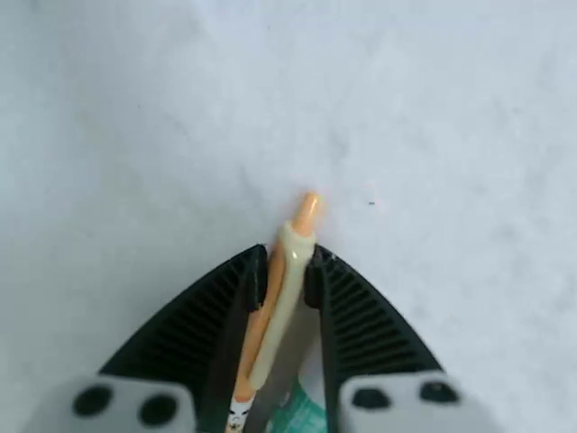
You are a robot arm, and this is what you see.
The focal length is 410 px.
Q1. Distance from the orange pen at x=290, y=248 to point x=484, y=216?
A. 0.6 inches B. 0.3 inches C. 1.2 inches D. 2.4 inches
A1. D. 2.4 inches

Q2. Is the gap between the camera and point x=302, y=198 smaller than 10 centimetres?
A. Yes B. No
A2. B. No

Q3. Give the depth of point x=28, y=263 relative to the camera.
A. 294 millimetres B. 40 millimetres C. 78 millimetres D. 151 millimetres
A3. D. 151 millimetres

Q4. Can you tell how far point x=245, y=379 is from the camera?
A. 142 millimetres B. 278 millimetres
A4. A. 142 millimetres

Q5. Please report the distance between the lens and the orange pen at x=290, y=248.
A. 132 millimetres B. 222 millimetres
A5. A. 132 millimetres

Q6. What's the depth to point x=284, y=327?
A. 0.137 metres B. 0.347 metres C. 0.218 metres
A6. A. 0.137 metres

